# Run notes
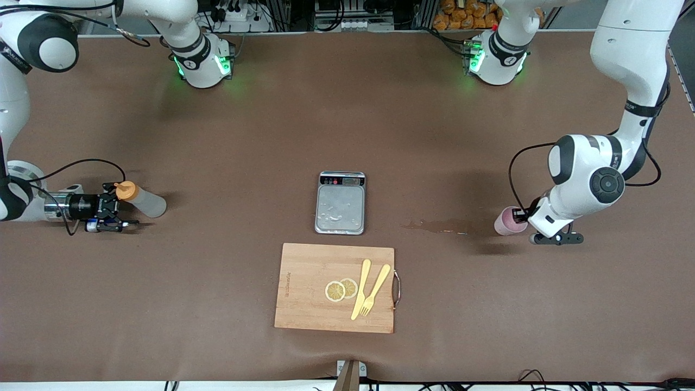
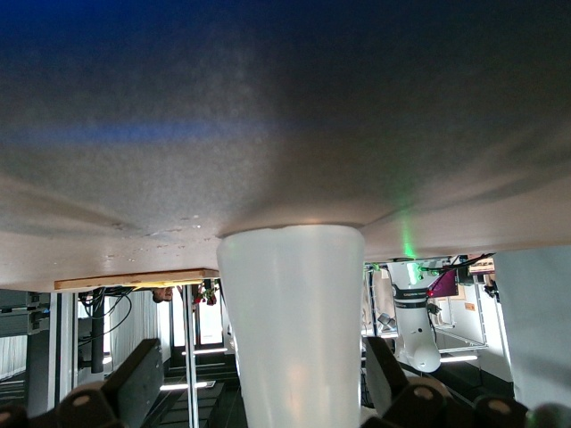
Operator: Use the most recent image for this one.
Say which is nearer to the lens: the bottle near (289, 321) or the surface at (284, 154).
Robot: the surface at (284, 154)
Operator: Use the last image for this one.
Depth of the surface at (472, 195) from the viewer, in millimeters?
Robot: 115 millimeters
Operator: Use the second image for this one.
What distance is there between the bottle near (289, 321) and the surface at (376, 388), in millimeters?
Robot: 42 millimeters
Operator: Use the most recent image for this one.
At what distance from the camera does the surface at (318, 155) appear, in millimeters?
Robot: 65 millimeters
